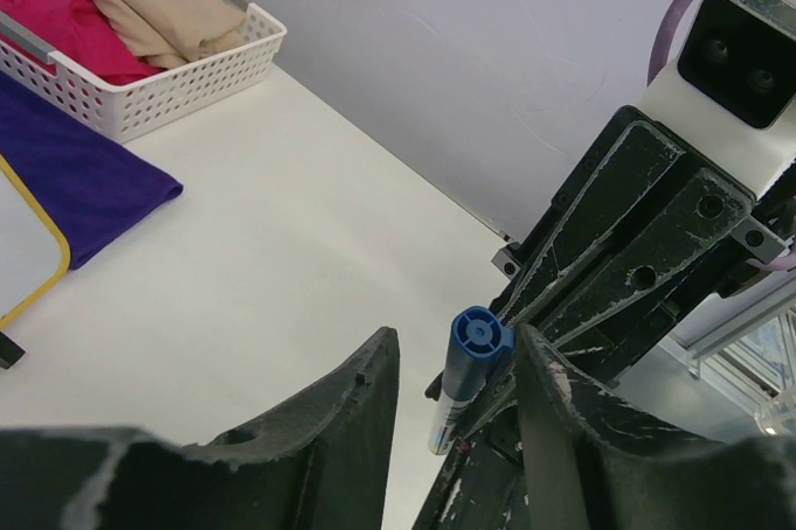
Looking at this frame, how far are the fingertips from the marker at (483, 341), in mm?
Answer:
37 mm.
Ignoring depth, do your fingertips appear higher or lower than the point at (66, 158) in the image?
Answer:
In the image, the fingertips appear lower than the point at (66, 158).
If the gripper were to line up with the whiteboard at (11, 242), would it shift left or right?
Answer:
Looks like left.
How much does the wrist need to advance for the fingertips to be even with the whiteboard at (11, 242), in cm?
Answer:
16.4 cm more.
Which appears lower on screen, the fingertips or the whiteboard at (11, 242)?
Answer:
In the camera image, the fingertips appear lower than the whiteboard at (11, 242).
